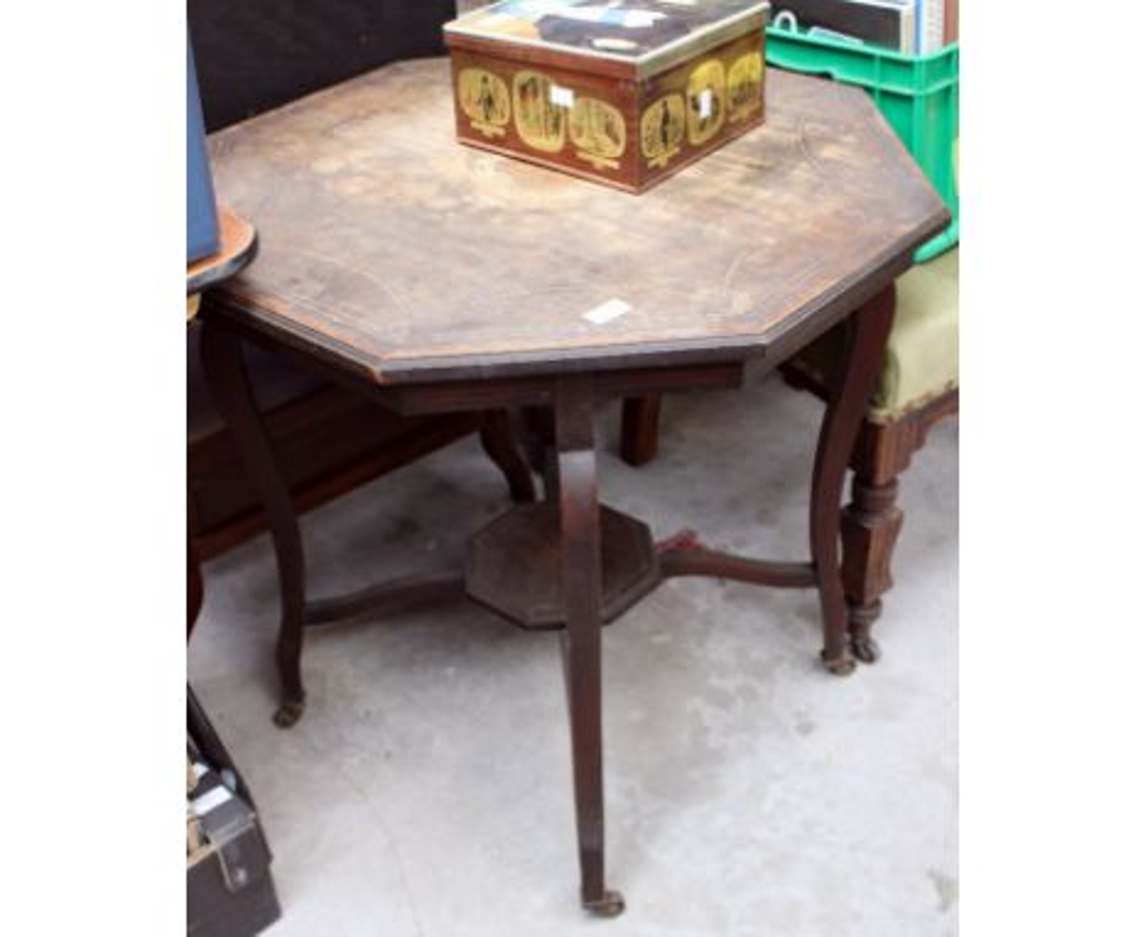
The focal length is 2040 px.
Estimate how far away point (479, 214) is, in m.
2.217
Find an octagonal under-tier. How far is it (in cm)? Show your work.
Position in the image: (538, 565)
Endpoints: (467, 567), (656, 560)
Span in the image = sqrt((656 - 467)^2 + (567 - 560)^2) = 189 px
Actual span ≈ 23.3 cm
Depth = focal length * actual span / span in the image = 2040 * 23.3 / 189 = 251.5 cm
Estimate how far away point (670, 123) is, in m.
2.224
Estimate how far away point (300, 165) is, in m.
2.374
